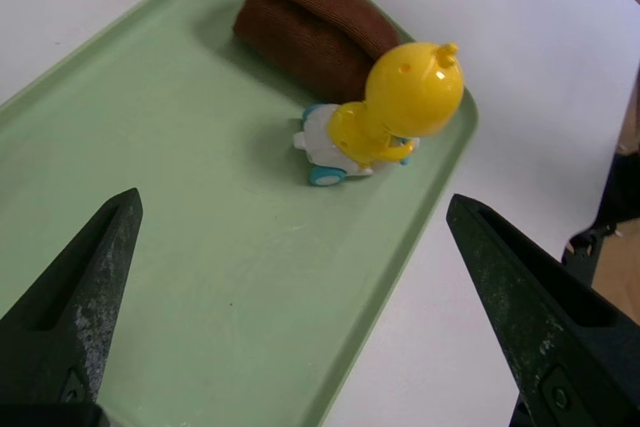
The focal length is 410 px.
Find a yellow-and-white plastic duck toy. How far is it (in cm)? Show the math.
Position in the image: (360, 136)
Edges: (315, 165), (458, 64)
Size in the image = sqrt((458 - 315)**2 + (165 - 64)**2) = 175 px
Real size ~ 10.6 cm
Depth = focal length * real size / size in the image = 410 * 10.6 / 175 = 24.8 cm
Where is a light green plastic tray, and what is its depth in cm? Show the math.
Position in the image: (161, 115)
Edges: (5, 104), (382, 306)
Size in the image = sqrt((382 - 5)**2 + (306 - 104)**2) = 428 px
Real size ~ 28.0 cm
Depth = focal length * real size / size in the image = 410 * 28.0 / 428 = 26.8 cm
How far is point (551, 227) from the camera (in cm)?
38.4
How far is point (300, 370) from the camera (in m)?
0.267
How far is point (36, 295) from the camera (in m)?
0.081
